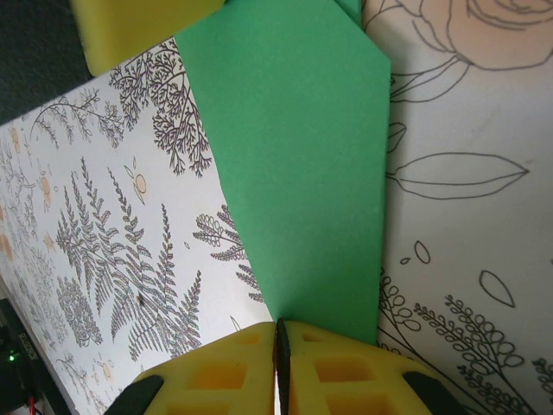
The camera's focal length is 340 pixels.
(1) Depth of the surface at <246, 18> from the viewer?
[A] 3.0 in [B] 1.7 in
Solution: A
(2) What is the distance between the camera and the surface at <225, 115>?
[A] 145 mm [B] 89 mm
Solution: B
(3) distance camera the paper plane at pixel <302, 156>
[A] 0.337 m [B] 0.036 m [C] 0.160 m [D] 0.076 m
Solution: D
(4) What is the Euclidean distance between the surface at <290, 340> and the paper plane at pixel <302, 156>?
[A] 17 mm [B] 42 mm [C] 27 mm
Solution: B
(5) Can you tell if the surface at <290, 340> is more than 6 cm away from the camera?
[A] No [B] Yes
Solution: B
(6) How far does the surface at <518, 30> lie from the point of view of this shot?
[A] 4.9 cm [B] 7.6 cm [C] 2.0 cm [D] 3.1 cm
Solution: A
